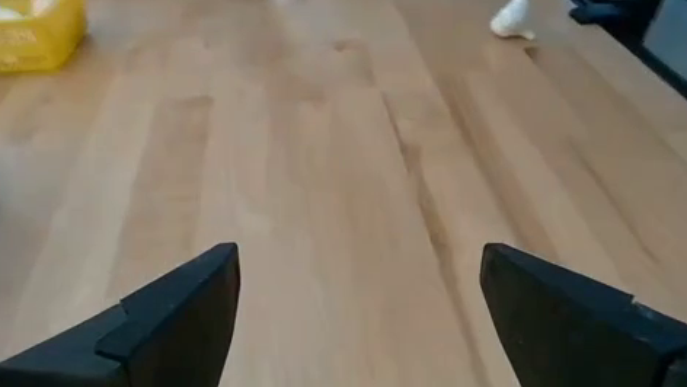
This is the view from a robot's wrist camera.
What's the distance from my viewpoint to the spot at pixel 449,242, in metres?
0.278
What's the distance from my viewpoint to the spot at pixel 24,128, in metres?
0.364
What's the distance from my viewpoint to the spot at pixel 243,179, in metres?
0.318
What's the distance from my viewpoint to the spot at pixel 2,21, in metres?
0.384
